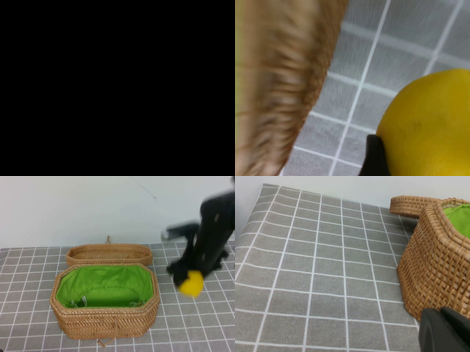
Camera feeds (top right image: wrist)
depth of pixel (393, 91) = 20.7 cm
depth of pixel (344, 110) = 21.5 cm
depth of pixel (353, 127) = 22.2 cm
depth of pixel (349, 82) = 20.4 cm
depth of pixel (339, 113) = 21.6 cm
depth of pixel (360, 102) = 21.2 cm
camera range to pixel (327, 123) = 21.9 cm
